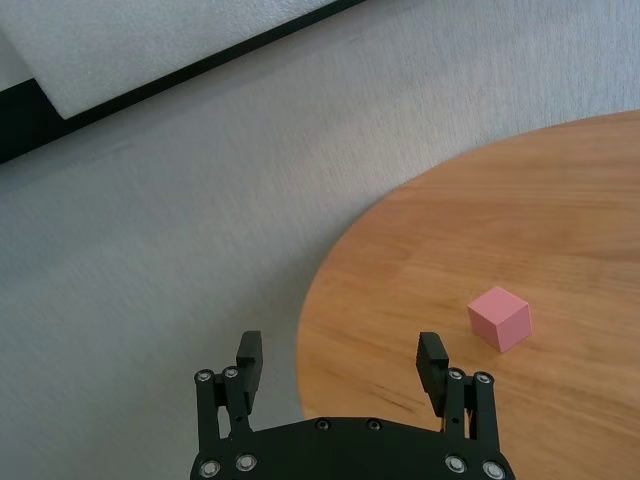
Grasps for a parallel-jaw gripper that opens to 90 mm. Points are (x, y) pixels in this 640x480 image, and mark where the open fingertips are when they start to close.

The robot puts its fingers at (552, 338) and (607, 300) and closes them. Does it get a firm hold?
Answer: No

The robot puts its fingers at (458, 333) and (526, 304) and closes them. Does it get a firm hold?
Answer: Yes

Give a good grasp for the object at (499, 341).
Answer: [[444, 320], [566, 335]]

